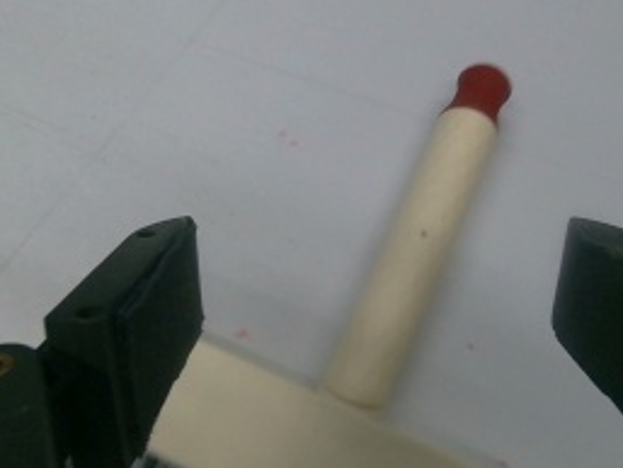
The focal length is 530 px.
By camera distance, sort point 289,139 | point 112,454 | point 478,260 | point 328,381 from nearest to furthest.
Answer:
point 112,454, point 328,381, point 478,260, point 289,139

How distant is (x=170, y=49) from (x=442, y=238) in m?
0.139

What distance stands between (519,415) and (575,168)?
0.098 meters

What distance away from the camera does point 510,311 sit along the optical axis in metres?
0.171

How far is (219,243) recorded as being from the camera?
7.19 inches

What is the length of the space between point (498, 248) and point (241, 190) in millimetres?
94

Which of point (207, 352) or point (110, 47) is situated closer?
point (207, 352)

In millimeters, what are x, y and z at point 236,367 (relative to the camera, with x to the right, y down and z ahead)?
(-23, 41, 162)

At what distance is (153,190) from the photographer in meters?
0.193

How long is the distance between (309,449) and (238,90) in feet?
0.456

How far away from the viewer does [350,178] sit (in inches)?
7.67

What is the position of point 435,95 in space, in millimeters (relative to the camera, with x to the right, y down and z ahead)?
(51, -57, 214)

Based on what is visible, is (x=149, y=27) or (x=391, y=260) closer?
(x=391, y=260)

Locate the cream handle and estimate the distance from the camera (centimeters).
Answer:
(415, 246), 17.7 centimeters

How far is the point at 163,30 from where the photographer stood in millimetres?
231

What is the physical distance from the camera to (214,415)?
0.507ft

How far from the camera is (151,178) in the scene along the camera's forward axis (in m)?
0.195

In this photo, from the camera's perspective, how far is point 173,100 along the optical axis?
21.2 centimetres
